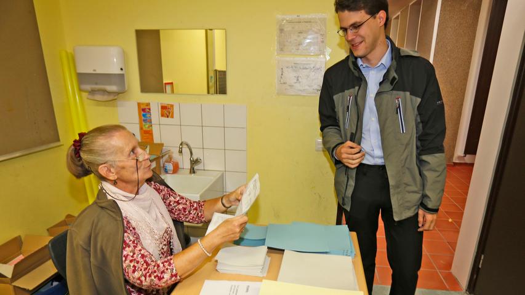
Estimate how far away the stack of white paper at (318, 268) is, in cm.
107.9
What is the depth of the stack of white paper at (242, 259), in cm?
114.9
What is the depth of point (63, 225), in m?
2.32
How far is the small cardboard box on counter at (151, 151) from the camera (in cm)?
247.3
